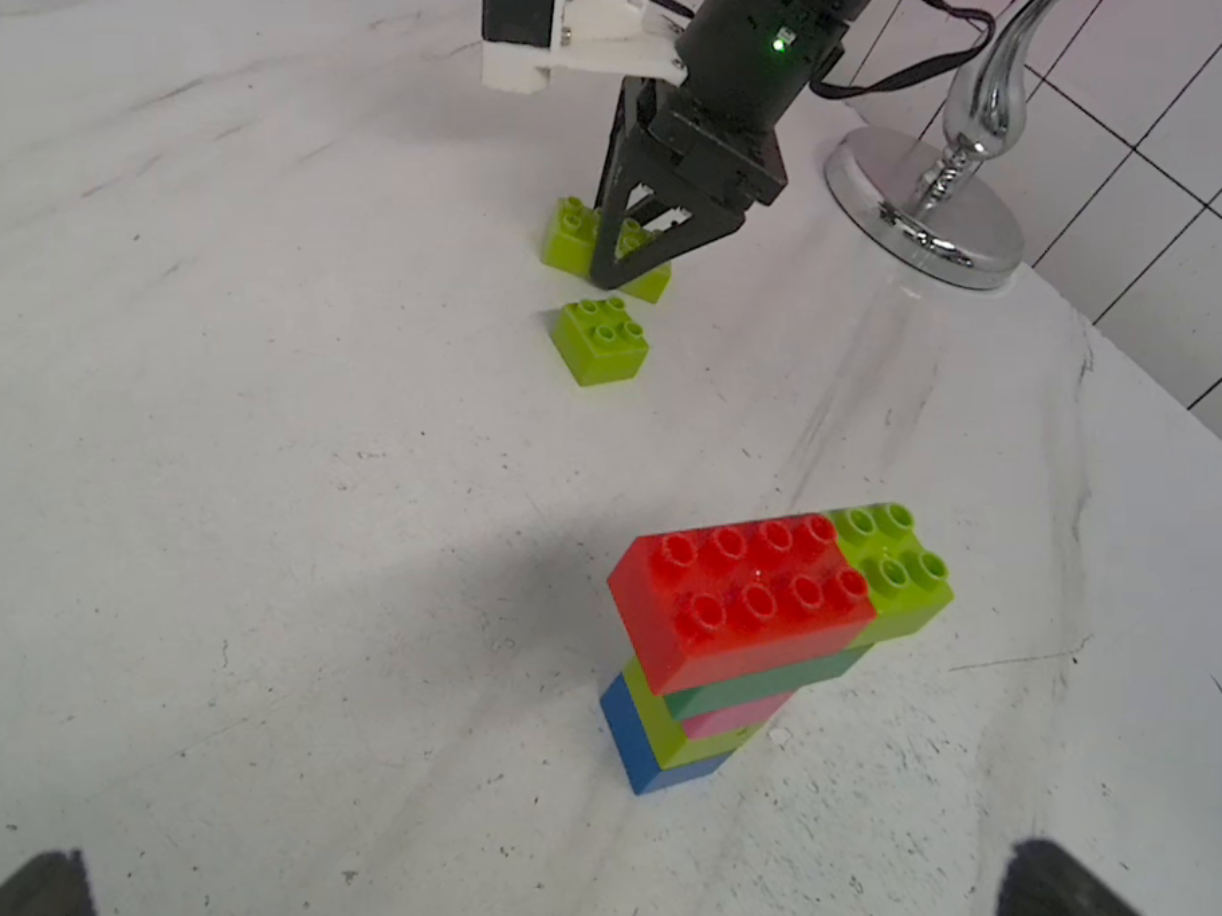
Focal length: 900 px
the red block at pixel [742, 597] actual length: 2.6 inches
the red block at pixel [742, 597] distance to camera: 9.0 inches
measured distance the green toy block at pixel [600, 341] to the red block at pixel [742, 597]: 6.9 inches
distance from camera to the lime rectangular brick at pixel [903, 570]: 10.1 inches
